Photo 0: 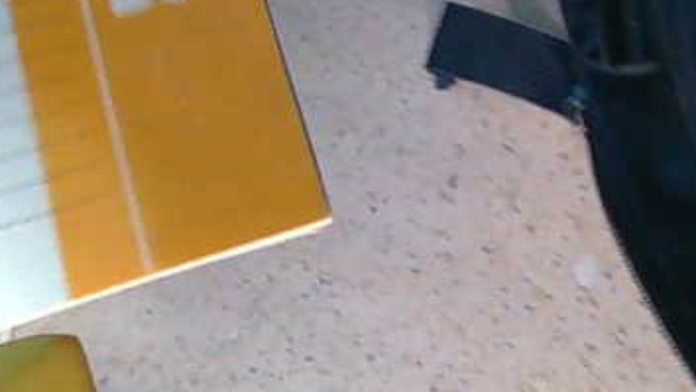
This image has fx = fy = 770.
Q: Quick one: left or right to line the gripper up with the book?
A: Left.
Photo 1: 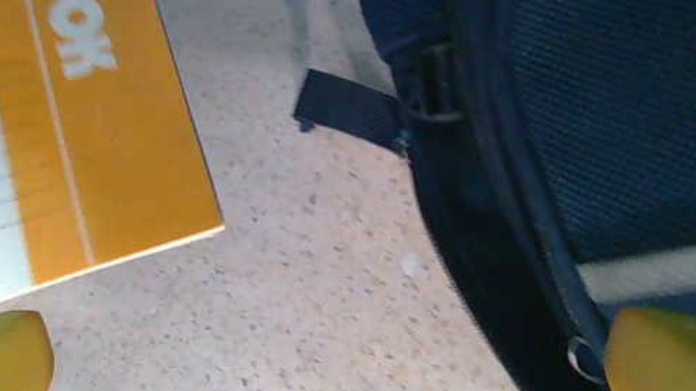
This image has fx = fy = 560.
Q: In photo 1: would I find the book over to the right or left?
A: Left.
